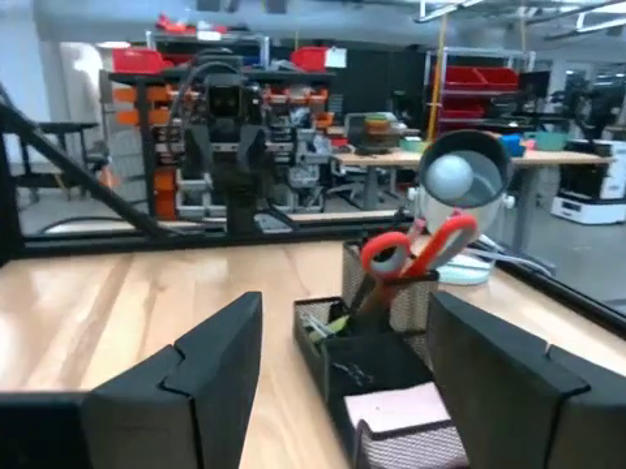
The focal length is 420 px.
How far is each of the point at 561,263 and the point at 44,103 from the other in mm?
5044

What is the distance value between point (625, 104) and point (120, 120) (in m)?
4.311

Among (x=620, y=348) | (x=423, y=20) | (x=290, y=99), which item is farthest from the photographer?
(x=423, y=20)

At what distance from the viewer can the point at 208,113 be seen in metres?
0.531

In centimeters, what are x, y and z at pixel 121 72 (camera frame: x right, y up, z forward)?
(-107.3, 90.9, 230.7)

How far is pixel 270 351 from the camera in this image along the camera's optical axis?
414 mm

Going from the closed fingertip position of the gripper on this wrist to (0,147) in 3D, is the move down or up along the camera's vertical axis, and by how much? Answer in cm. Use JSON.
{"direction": "up", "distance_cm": 14.2}

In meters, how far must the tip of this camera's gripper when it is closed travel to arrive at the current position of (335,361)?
0.241

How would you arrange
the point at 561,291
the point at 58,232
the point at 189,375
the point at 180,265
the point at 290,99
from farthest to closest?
the point at 290,99, the point at 58,232, the point at 180,265, the point at 561,291, the point at 189,375

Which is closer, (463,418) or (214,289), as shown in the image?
(463,418)

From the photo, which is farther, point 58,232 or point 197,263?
point 58,232

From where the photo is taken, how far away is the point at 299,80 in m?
2.214

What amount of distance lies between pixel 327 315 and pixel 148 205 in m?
2.374

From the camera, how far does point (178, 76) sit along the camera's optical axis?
2.133m

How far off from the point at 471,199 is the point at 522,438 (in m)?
0.489

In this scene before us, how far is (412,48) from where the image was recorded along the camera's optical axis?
15.742 ft

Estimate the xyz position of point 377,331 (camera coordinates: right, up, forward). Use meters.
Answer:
(0.055, -0.083, 0.360)

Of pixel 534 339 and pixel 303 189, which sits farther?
pixel 303 189

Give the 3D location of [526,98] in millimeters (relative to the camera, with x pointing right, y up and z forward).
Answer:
(2104, 1348, 4183)

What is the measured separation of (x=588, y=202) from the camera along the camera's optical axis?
3724 millimetres

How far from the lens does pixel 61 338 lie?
0.425 meters

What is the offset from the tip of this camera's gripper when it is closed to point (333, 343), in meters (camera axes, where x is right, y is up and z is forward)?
(0.008, -0.068, 0.224)

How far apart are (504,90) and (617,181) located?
1.479 metres

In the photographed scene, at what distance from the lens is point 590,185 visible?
372.5 centimetres

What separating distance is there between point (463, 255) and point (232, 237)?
0.366 metres

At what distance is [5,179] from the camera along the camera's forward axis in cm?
59.0

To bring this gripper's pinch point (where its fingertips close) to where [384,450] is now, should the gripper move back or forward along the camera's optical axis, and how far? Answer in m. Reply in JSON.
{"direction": "forward", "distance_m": 0.144}
